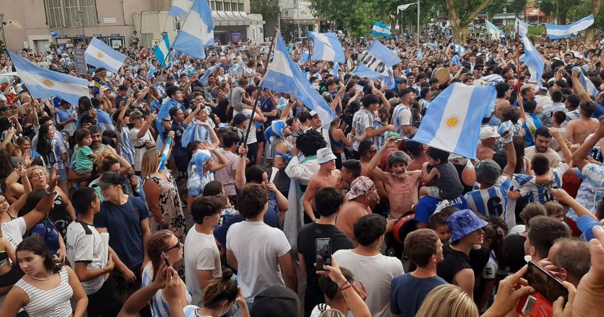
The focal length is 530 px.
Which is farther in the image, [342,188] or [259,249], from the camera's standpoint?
[342,188]

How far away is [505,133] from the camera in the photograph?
6684 mm

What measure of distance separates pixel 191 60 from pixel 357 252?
25.8 meters

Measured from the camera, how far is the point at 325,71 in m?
16.3

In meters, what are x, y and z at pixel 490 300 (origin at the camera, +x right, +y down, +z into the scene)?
(1.78, 1.34, 4.98)

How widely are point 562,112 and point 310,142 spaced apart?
4511mm

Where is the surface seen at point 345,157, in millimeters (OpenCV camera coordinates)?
(760, -10, 9180)

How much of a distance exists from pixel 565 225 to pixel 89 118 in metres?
7.19

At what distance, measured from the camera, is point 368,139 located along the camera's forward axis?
847 centimetres

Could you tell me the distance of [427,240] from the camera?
139 inches

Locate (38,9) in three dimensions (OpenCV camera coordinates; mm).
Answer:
(-25703, -14578, 51688)

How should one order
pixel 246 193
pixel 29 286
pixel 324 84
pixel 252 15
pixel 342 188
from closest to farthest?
pixel 29 286 → pixel 246 193 → pixel 342 188 → pixel 324 84 → pixel 252 15

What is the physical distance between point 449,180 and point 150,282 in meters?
2.98

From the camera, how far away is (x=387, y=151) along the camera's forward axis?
255 inches

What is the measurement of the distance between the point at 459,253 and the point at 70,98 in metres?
6.54

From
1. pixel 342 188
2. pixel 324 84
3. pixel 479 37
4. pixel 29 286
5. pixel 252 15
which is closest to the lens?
pixel 29 286

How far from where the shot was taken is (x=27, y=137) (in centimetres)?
732

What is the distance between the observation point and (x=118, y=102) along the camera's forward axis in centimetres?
1183

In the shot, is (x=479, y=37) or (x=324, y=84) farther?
(x=479, y=37)

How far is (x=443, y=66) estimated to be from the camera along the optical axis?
15.9m

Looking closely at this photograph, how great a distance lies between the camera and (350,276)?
3.33 metres

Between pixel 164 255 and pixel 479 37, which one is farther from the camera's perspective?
pixel 479 37

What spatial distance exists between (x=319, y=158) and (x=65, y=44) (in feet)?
145
